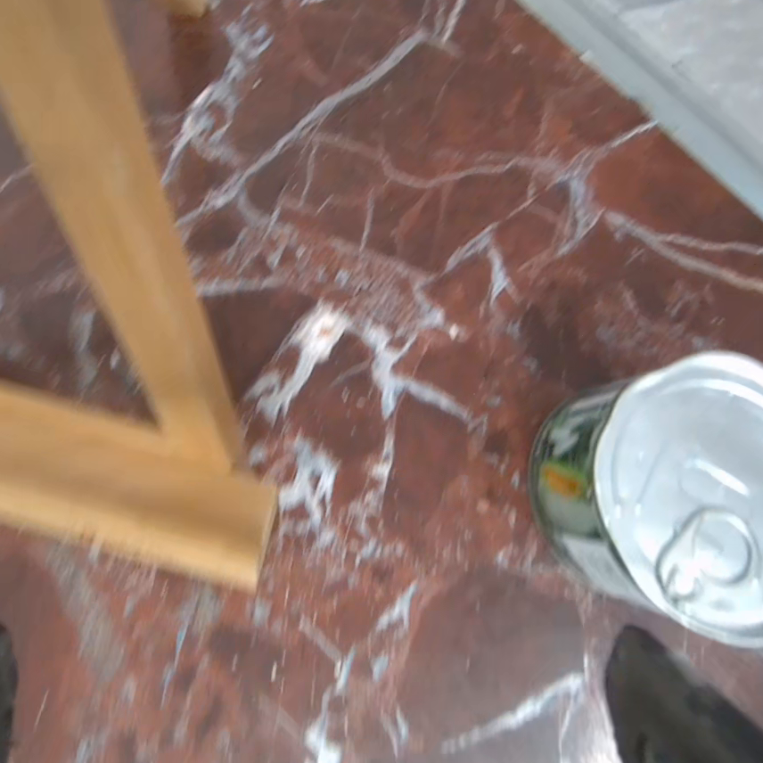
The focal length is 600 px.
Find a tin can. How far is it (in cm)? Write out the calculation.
Location: (711, 491)
Endpoints: (652, 609), (758, 362)
Span in pixels = √((758 - 652)² + (609 - 362)²) = 269 px
Actual span ≈ 7.5 cm
Depth = focal length · actual span / span in pixels = 600 · 7.5 / 269 = 16.7 cm
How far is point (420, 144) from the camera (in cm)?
27.4
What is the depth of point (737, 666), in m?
0.218
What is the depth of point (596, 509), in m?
0.175
